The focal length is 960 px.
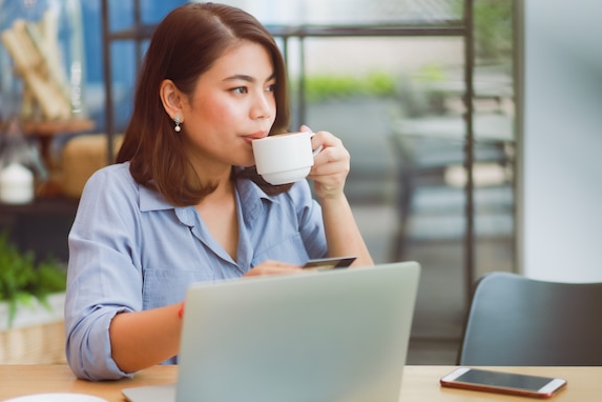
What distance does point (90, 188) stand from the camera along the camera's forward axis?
1.67 meters

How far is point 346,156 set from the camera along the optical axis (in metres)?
1.75

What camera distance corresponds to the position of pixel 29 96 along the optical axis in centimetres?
321

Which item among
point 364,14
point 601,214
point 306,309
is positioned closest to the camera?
point 306,309

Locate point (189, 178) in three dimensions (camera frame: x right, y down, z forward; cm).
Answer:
(-20, -4, 174)

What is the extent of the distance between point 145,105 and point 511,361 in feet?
2.77

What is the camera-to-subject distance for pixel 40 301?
311 cm

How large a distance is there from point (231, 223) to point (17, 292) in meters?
1.53

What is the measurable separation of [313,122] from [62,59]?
41.7 inches

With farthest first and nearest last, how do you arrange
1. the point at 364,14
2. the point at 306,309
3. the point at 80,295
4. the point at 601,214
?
the point at 364,14, the point at 601,214, the point at 80,295, the point at 306,309

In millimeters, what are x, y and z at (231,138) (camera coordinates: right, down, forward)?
(-121, -109, 1689)

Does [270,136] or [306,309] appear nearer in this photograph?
[306,309]

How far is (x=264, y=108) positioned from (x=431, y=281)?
274 cm

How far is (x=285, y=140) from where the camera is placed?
164cm

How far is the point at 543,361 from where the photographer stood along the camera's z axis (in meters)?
1.85

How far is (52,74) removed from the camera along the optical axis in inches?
127

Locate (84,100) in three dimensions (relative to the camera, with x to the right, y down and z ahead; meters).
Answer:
(-0.74, -0.35, 3.32)

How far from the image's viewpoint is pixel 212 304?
1.07 metres

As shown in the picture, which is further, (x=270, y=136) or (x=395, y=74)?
(x=395, y=74)

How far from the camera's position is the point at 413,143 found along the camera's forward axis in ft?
13.1

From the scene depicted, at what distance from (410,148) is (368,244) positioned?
0.47 meters

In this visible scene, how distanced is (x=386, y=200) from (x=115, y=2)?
138 cm
